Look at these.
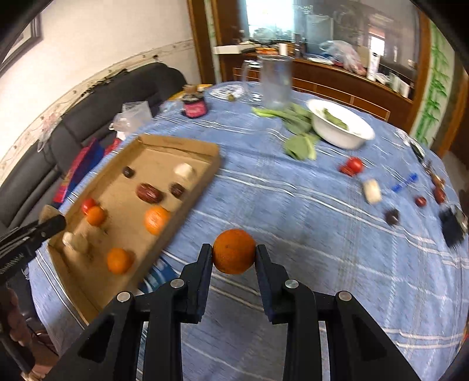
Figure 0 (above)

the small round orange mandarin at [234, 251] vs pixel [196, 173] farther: pixel [196, 173]
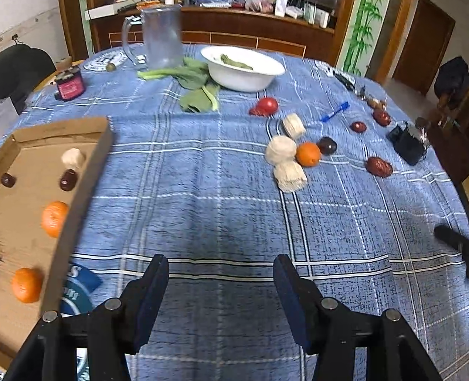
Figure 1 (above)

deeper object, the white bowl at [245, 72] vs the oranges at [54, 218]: white bowl
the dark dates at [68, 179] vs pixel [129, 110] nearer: dark dates at [68, 179]
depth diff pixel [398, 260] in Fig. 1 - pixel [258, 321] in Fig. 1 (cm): 4
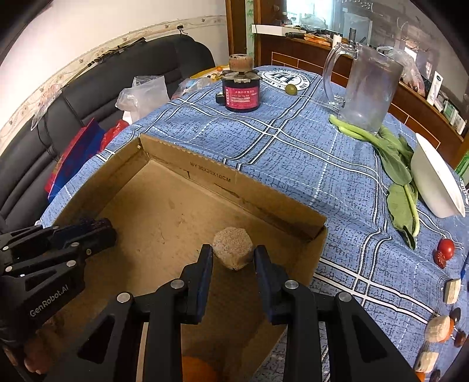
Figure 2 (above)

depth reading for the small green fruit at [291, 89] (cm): 28
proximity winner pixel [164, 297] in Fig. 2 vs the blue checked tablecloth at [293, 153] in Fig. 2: pixel [164, 297] in Fig. 2
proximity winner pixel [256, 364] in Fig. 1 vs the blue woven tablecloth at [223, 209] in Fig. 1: pixel [256, 364] in Fig. 1
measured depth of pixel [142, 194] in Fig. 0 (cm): 24
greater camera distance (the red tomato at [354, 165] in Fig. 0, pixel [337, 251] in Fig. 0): red tomato at [354, 165] in Fig. 0
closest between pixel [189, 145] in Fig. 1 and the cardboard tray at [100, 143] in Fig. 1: cardboard tray at [100, 143] in Fig. 1
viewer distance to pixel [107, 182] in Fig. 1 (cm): 23
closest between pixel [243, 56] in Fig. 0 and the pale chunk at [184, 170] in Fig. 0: pale chunk at [184, 170] in Fig. 0
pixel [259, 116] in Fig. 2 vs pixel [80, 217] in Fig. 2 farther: pixel [259, 116] in Fig. 2
